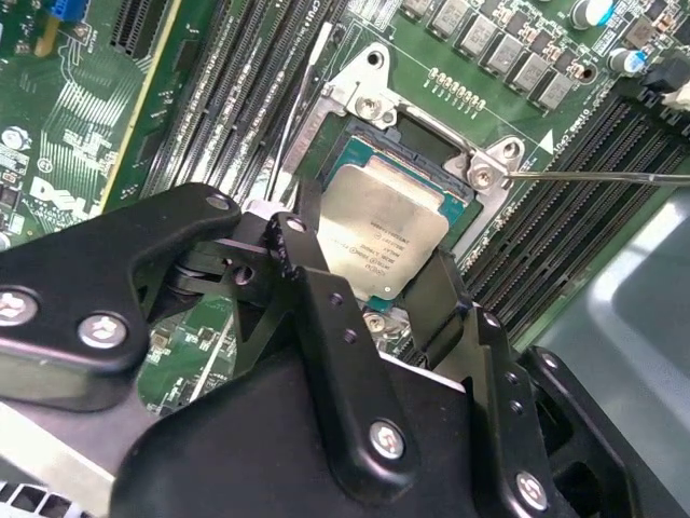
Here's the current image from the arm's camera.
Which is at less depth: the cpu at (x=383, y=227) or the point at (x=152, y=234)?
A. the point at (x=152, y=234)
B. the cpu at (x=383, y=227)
A
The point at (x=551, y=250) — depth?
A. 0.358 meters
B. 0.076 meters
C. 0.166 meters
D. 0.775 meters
C
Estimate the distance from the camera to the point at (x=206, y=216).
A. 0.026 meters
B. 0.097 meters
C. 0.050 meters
B
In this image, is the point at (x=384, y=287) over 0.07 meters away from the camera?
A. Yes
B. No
A
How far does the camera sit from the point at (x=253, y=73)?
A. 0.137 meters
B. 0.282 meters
A
